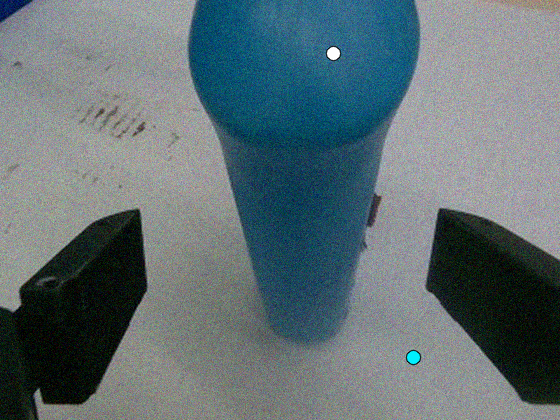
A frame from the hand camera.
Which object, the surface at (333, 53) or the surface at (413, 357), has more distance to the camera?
surface at (413, 357)
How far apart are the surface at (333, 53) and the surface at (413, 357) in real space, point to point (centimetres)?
17.2
